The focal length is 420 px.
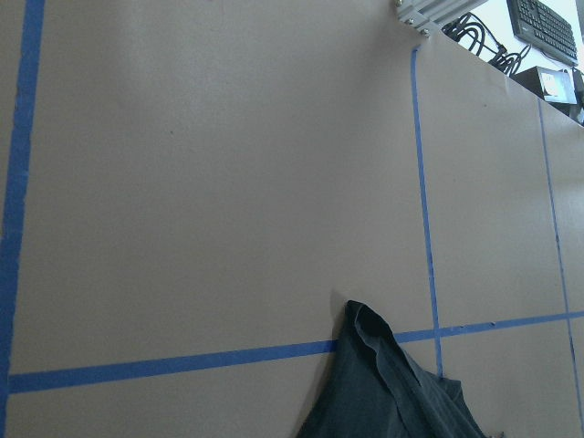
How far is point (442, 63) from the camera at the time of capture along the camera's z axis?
0.573 m

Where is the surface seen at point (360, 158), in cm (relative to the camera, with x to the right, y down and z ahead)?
(7.0, -6.4, 43.3)

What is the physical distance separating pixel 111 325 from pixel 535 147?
745mm

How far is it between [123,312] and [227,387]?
9.1cm

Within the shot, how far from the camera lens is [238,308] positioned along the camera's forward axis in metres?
0.314

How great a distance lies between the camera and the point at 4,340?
0.728ft

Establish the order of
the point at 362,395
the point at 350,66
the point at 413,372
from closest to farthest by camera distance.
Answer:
the point at 362,395 < the point at 413,372 < the point at 350,66

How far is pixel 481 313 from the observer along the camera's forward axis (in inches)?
20.85

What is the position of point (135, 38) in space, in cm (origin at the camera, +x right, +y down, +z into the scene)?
(-11.0, -12.8, 29.7)

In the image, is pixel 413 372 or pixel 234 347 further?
pixel 413 372

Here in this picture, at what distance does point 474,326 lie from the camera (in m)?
0.513

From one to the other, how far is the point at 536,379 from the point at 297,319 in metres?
0.446

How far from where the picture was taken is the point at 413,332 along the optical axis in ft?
1.437

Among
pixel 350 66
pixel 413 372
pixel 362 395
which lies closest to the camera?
pixel 362 395

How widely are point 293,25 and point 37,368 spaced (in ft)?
1.132

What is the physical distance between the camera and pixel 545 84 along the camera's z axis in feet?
3.034

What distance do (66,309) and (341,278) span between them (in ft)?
0.742

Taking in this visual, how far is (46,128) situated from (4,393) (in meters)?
0.149

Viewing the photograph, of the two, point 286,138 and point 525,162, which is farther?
point 525,162

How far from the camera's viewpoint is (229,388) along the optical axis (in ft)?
0.979

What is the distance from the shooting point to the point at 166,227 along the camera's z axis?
0.289 m

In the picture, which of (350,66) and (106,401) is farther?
(350,66)

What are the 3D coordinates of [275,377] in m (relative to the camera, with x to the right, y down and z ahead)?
(-0.013, 0.119, 0.324)
